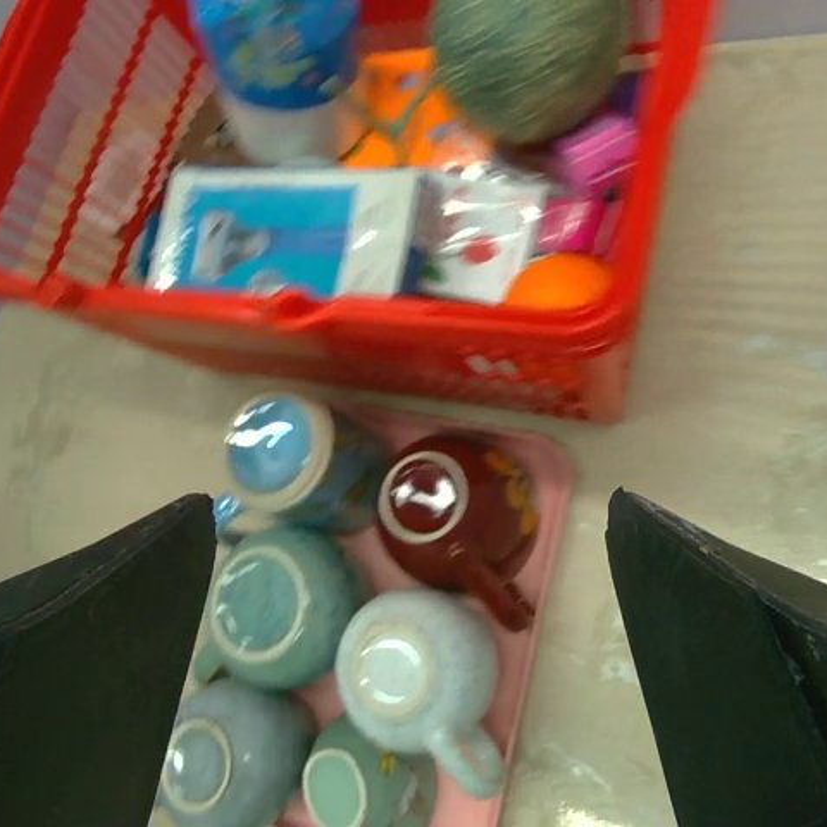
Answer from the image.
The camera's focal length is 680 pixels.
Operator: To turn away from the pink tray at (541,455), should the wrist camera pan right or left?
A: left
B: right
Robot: A
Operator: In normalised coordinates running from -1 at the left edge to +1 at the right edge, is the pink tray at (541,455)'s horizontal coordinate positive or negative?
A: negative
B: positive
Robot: B
